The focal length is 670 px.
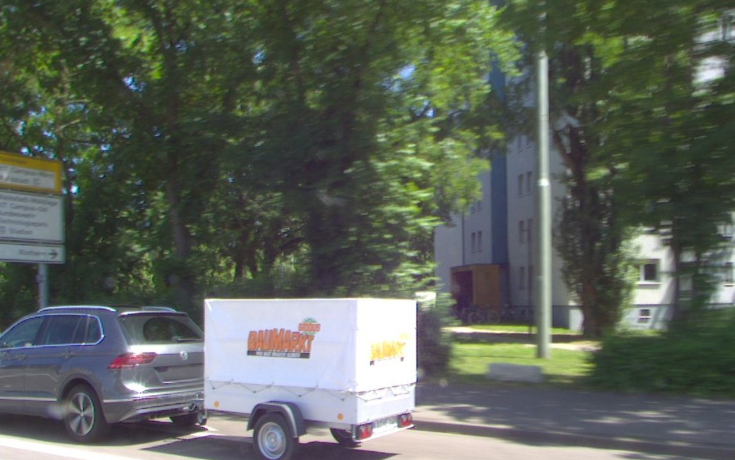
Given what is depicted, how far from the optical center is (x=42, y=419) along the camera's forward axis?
994 cm

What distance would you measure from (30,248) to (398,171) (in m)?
10.4

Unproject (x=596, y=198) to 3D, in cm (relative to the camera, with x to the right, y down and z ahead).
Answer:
(904, -119, 2638)

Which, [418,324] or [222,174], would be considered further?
[222,174]

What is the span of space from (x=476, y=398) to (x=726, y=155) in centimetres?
525

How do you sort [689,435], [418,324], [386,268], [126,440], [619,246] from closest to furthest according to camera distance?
[418,324] → [689,435] → [126,440] → [386,268] → [619,246]

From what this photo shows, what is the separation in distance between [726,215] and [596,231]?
16.8 m

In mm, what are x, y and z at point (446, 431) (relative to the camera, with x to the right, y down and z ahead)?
(1045, 2555, 8620)

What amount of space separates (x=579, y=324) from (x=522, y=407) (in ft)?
82.4

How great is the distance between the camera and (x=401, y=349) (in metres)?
6.62

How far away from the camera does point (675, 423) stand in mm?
8174

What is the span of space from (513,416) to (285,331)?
12.4ft

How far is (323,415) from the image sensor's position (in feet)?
21.4

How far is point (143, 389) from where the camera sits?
774 centimetres

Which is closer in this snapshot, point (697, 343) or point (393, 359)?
point (393, 359)

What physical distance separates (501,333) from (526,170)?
11488 mm

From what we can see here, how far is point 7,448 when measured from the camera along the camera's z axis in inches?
306

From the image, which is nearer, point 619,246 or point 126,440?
point 126,440

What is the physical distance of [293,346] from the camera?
6.89m

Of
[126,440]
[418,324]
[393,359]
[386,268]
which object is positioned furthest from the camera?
[386,268]

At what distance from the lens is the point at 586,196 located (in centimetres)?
2634

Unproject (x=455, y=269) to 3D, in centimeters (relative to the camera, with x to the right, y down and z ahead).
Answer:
(570, 244, 4299)

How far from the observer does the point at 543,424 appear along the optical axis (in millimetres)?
8470
